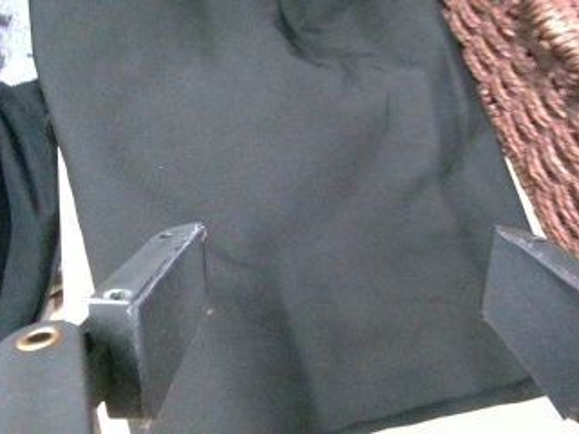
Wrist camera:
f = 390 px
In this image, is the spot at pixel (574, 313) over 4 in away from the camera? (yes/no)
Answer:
No.
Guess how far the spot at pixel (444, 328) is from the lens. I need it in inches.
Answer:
About 6.4 in.
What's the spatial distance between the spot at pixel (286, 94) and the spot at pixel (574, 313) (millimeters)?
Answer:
About 150 mm.
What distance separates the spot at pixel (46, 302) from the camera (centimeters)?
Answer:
About 25.4 cm.
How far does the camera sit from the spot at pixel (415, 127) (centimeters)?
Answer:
About 18.6 cm.
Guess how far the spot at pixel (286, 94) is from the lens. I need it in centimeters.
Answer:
About 18.7 cm.
